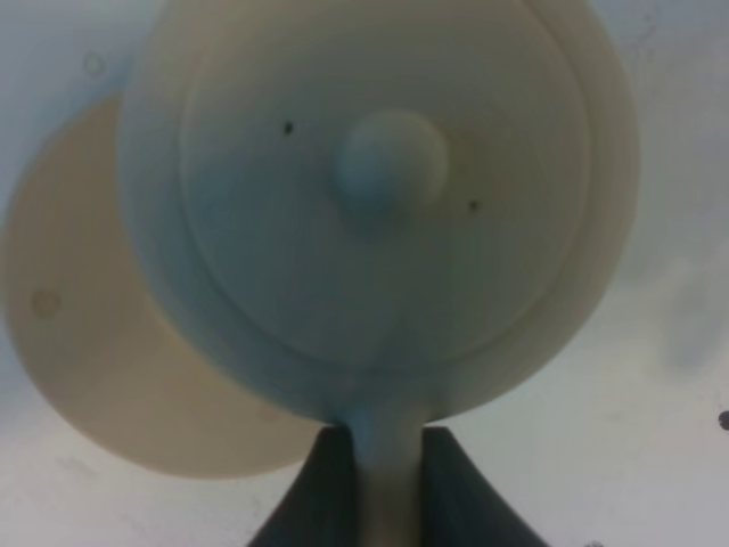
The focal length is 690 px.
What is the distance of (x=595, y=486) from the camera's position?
8.49 inches

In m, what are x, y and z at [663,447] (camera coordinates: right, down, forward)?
(0.091, 0.054, 0.213)

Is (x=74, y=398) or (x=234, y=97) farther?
(x=74, y=398)

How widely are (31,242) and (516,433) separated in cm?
14.9

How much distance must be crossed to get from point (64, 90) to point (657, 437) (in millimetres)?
196

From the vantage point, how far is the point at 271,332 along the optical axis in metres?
0.136

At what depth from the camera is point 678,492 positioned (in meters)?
0.217

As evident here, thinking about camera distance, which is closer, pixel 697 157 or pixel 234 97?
pixel 234 97

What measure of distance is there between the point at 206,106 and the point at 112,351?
9.5 centimetres

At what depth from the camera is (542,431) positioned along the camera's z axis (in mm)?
211

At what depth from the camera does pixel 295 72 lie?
0.130 metres

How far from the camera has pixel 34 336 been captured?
0.643 ft

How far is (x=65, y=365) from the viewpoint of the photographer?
0.198m

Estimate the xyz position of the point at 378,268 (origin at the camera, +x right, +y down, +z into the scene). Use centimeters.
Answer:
(0.3, 0.0, 13.5)

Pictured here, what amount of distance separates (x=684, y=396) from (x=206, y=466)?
5.67 inches

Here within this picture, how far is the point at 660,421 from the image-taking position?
210mm

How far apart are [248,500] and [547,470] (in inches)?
3.64

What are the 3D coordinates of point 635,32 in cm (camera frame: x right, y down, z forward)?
(7.0, -6.2, 18.1)

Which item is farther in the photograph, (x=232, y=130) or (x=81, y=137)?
(x=81, y=137)

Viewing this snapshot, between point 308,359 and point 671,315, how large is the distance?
12.0cm

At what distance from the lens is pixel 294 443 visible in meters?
0.206
